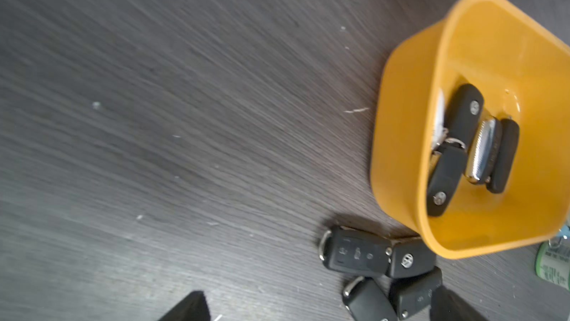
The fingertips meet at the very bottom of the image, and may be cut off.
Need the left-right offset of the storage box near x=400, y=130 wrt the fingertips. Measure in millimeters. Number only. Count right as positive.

57

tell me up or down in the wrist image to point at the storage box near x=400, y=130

up

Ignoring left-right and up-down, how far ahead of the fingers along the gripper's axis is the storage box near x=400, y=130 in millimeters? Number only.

93

